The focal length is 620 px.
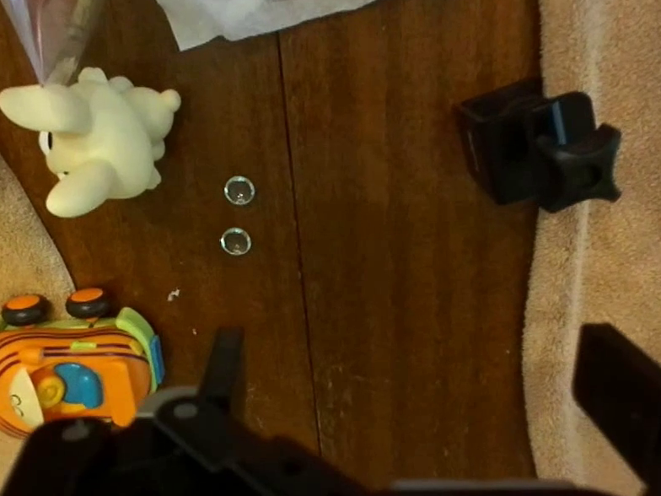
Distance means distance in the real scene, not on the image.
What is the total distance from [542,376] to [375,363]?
11.4 cm

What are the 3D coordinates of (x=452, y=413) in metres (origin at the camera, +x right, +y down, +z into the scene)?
(0.090, 0.123, 0.462)

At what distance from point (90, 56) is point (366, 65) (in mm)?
163

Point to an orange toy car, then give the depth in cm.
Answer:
(66, 370), 37.6 cm

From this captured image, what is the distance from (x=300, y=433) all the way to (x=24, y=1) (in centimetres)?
34.3

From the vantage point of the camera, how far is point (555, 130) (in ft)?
1.036

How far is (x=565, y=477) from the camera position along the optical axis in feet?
1.539

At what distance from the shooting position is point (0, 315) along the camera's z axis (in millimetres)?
398

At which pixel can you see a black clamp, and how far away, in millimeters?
(504, 142), 322 millimeters

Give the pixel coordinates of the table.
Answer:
(411,294)

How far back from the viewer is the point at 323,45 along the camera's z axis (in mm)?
362

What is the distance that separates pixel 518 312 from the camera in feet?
1.415

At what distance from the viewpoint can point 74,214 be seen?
0.862 feet

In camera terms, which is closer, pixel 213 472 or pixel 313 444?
pixel 213 472

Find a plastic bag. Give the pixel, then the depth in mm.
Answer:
(45, 16), 246 mm

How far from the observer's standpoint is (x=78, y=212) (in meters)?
0.264

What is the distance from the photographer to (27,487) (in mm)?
90

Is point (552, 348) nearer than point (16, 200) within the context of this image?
No

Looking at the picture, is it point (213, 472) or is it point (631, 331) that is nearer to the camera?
point (213, 472)

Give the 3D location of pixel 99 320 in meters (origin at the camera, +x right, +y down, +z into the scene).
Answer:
(-0.155, 0.049, 0.407)

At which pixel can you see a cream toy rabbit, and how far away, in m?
(116, 137), 0.293 m

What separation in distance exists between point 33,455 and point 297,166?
11.96 inches
